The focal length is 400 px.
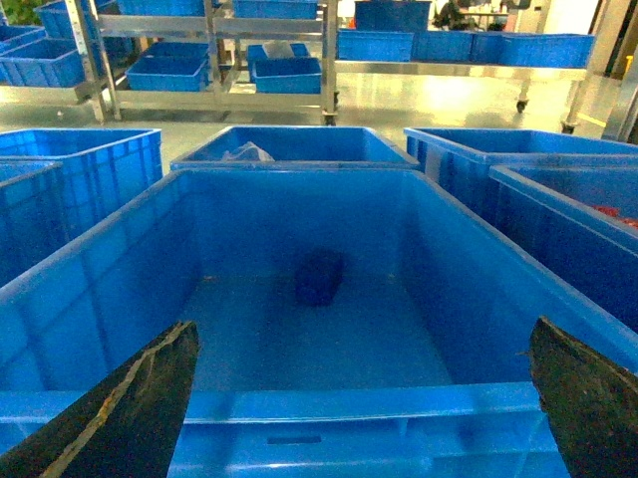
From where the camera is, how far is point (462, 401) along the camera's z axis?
148mm

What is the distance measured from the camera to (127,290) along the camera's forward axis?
13.41 inches

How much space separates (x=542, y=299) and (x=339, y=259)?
1.032 feet

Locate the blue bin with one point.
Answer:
(298, 404)

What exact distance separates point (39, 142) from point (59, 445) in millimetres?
1121

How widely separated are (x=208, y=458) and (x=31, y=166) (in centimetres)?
56.8

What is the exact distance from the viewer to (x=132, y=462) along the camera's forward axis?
0.076 metres

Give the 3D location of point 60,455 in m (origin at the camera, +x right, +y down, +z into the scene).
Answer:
(-0.042, 0.033, 0.063)

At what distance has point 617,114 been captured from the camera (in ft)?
2.756

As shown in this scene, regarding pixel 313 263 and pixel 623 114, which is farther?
pixel 623 114

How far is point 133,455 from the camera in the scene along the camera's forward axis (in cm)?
7.6

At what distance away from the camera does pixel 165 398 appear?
8.6cm

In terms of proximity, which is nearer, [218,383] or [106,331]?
[106,331]

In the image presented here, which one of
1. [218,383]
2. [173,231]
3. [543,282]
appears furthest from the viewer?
[173,231]

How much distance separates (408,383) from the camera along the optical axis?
380mm

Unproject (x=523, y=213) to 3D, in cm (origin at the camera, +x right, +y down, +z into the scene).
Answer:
(22.8, -4.0, 46.8)

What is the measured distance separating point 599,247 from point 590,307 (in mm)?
170

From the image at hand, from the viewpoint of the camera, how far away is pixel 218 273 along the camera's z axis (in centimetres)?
56.6
